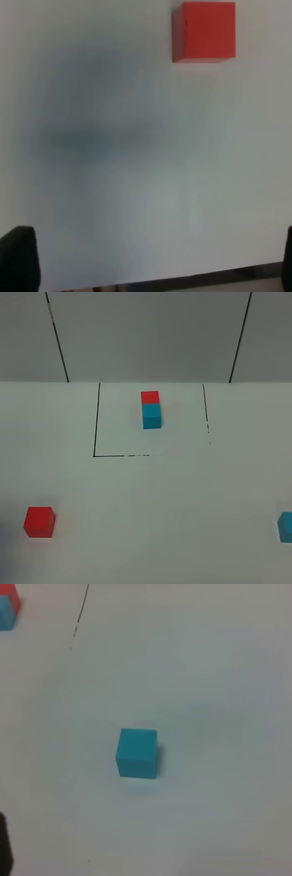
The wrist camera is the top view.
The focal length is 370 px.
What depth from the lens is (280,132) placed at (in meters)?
0.348

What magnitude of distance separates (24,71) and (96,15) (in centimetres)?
7.5

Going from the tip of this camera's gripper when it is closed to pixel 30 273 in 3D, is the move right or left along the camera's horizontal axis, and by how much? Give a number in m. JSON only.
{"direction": "left", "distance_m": 0.035}

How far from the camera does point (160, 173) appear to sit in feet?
1.077

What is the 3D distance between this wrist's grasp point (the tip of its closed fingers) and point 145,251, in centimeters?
22.0

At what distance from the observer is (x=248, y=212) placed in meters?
0.349

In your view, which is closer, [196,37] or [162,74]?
[196,37]

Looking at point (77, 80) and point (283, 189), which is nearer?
point (77, 80)

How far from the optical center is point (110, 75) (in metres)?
0.313

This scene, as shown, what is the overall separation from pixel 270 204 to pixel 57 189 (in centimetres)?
19.9

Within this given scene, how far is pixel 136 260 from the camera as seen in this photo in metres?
0.333

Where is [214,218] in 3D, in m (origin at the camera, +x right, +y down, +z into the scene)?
(0.064, 0.068, 0.343)

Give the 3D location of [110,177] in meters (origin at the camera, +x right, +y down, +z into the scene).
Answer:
(-0.031, 0.027, 0.320)

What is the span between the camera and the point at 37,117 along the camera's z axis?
11.97 inches

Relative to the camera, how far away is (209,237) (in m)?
0.344

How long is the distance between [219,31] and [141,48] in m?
0.068

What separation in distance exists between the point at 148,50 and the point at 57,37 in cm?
7.6

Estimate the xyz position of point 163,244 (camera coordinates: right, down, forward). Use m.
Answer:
(0.016, 0.089, 0.336)

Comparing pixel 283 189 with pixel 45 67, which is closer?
pixel 45 67

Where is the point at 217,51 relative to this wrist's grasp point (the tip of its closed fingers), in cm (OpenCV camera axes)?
(4.9, -10.4, 16.3)

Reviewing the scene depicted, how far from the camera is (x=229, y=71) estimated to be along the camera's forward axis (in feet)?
1.093

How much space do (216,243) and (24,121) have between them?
0.667 feet

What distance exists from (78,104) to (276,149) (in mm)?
187

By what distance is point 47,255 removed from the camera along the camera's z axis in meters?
0.105

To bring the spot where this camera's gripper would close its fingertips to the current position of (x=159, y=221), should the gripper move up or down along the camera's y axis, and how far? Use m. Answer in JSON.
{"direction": "down", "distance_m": 0.037}
